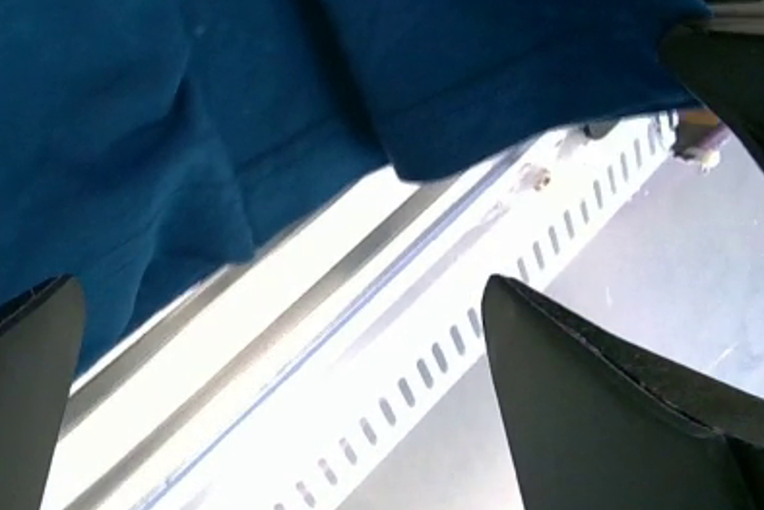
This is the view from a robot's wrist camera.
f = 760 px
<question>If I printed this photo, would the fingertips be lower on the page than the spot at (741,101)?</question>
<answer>Yes.</answer>
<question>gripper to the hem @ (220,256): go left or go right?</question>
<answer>Left.</answer>
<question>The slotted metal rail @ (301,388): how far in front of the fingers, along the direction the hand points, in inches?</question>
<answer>About 1.5 inches.</answer>
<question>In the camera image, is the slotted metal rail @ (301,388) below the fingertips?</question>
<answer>Yes.</answer>
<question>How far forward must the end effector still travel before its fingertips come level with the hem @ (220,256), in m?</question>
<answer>About 0.046 metres.</answer>
